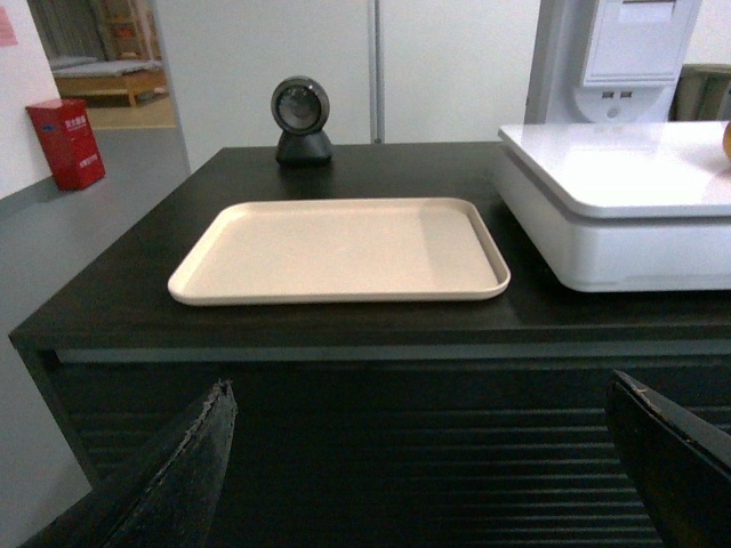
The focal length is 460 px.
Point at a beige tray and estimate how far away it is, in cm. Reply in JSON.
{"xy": [407, 248], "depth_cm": 47.8}
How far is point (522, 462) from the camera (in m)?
0.418
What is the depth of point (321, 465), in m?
0.420
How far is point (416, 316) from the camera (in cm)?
37.5
